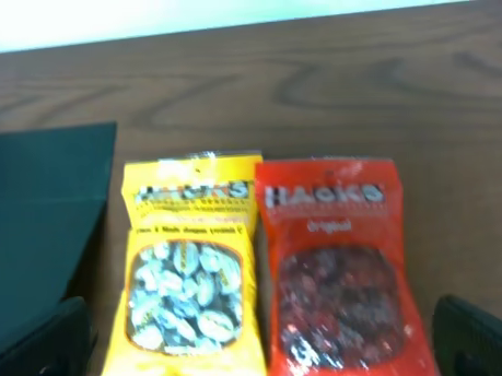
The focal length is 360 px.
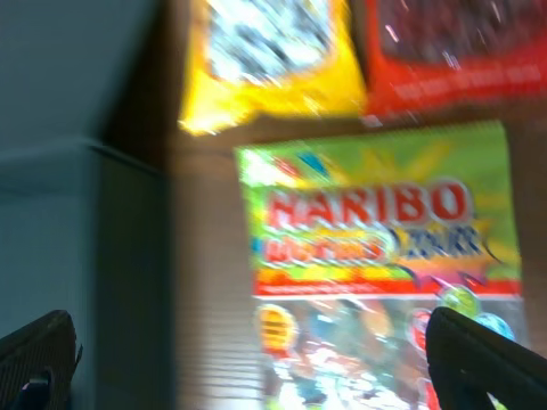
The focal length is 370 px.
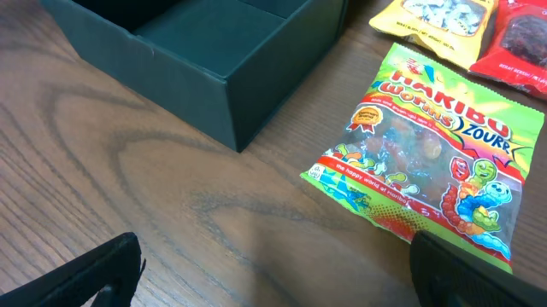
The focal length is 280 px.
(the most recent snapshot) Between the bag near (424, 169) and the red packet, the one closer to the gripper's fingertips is the bag.
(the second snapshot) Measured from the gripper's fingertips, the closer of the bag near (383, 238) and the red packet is the bag.
